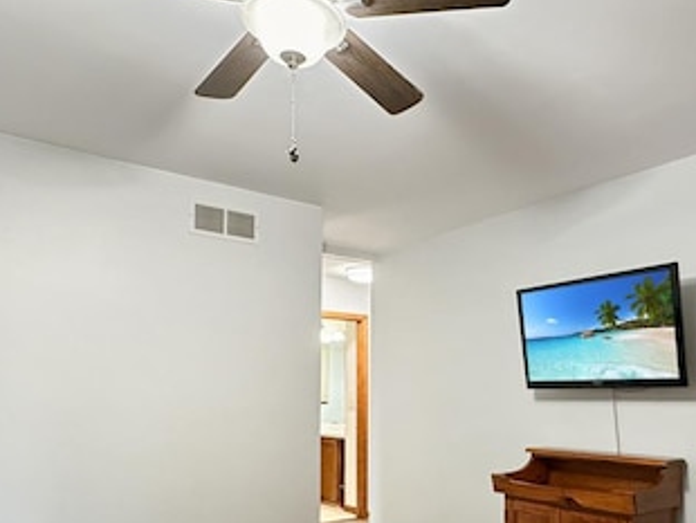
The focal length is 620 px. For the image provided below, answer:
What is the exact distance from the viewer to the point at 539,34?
2110 millimetres

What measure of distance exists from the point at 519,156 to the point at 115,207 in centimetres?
207

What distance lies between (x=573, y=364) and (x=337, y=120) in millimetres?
1783

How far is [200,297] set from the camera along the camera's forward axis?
141 inches

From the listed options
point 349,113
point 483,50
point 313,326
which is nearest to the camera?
point 483,50

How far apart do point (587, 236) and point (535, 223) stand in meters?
0.40

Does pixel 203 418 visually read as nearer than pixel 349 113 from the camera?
No

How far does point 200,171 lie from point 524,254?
1.96 meters

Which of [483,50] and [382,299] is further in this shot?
[382,299]

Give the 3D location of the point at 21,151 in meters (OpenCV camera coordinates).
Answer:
(-1.52, -0.48, 3.23)

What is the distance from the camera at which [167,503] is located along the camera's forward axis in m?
3.24

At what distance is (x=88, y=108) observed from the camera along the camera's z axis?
9.39 feet

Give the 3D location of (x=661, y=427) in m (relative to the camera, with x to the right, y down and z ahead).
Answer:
(1.61, 0.85, 2.92)

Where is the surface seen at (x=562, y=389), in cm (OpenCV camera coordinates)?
(126, 75, 343)

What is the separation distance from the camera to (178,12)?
83.9 inches

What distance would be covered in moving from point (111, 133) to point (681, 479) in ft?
10.4

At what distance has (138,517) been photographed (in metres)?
3.15

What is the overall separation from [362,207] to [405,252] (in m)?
1.00

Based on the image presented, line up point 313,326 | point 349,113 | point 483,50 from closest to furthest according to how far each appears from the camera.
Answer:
point 483,50
point 349,113
point 313,326

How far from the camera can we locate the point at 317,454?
3.81 metres

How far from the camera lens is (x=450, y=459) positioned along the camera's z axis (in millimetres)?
4185

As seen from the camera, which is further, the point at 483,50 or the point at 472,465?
the point at 472,465

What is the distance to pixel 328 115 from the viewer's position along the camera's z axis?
2772 mm
